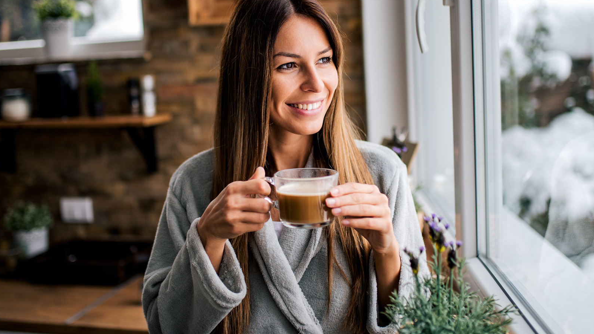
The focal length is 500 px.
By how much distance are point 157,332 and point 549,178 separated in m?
1.02

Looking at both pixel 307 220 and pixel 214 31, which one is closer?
pixel 307 220

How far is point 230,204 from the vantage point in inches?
37.6

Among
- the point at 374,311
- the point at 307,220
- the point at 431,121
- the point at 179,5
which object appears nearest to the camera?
the point at 307,220

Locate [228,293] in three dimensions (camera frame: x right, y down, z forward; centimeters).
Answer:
(-15, 27, 106)

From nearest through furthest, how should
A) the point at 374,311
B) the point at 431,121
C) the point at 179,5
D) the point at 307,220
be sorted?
the point at 307,220 → the point at 374,311 → the point at 431,121 → the point at 179,5

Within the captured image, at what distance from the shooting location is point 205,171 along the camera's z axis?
1380 mm

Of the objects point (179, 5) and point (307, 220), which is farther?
point (179, 5)

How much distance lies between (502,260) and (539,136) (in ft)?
1.08

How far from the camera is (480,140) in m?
1.28

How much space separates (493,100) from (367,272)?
0.56 metres

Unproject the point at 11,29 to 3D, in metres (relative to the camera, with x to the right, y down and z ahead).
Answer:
(-1.65, -0.79, 2.82)

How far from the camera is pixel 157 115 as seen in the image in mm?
2521

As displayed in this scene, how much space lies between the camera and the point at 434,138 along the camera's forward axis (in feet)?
6.80

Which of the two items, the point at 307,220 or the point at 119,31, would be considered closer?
the point at 307,220

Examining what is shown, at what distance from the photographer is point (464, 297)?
830 millimetres

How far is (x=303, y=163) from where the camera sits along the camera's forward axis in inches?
53.9

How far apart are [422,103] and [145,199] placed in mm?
1546

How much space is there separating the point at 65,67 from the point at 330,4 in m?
1.43

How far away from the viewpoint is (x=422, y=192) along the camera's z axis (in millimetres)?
2211

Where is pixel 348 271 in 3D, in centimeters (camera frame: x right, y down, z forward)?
(13, 26, 124)

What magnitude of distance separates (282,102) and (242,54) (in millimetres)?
155

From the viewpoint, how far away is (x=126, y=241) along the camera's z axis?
268cm
